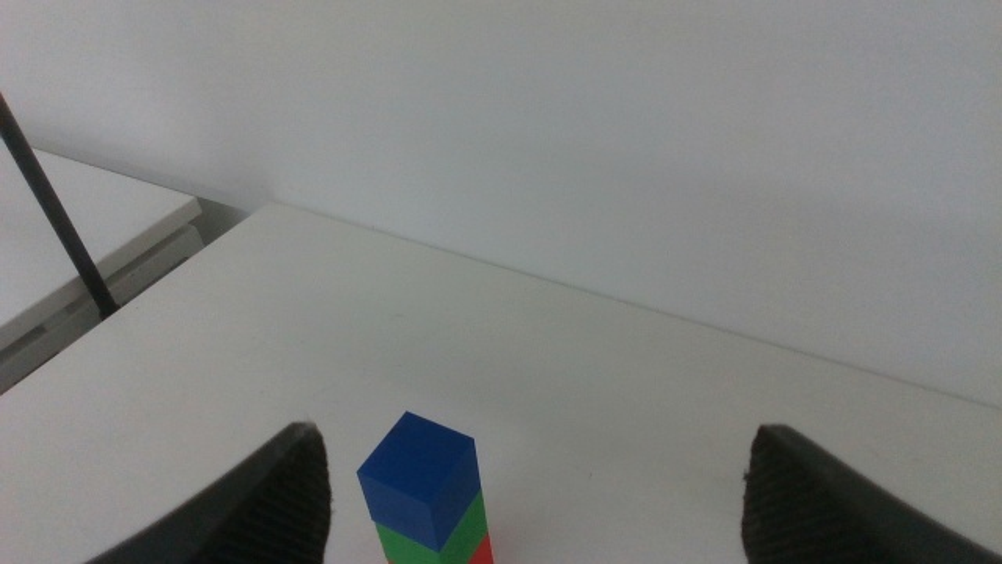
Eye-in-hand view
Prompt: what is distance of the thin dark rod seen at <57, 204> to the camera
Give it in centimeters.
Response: It's 75.0 centimeters away.

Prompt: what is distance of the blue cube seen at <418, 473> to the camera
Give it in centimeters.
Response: It's 38.9 centimeters away.

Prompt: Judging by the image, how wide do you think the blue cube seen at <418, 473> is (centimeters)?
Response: Approximately 6.3 centimeters.

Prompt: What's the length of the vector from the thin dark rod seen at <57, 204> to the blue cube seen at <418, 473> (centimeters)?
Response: approx 58.6 centimeters

